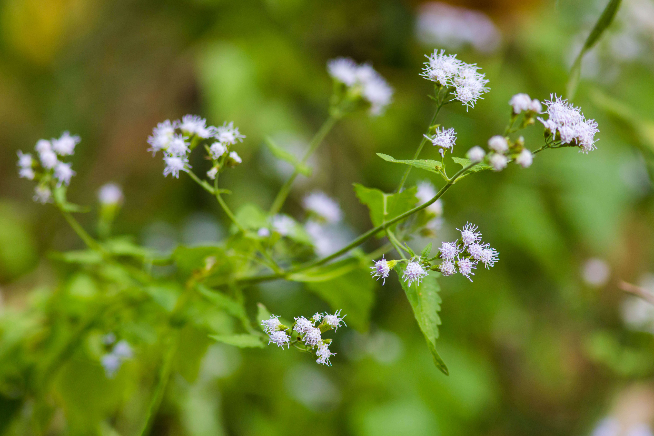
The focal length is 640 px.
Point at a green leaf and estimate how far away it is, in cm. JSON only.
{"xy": [426, 310], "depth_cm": 16.1}
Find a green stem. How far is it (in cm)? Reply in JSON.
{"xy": [307, 155], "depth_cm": 22.6}
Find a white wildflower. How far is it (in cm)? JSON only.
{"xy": [441, 68], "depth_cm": 17.5}
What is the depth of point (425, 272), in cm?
16.2
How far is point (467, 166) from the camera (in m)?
0.15
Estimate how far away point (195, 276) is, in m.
0.20
